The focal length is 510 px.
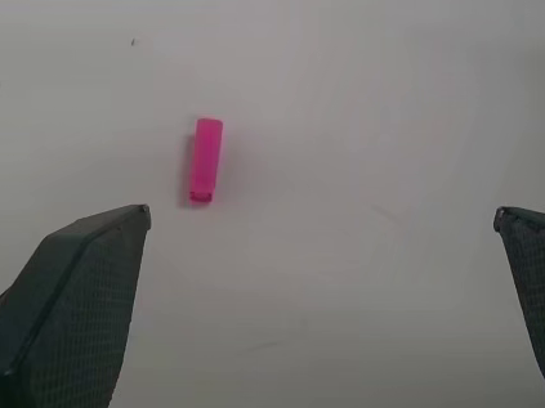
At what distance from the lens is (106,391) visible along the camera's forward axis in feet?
0.26

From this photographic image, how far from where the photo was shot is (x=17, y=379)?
57mm

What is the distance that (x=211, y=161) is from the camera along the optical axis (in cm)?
18.0

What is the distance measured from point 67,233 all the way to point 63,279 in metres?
0.01

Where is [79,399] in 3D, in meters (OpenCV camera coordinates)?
(-0.026, 0.026, 0.069)

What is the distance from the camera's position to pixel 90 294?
0.07m

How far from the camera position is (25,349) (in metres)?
0.06

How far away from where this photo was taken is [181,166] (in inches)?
7.63

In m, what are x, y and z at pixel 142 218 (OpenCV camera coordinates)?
(-0.025, 0.003, 0.100)

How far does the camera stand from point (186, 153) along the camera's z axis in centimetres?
19.7

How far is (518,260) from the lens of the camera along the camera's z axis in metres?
0.09

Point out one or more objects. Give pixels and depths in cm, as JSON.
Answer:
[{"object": "cap", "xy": [208, 158], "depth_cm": 18.0}]
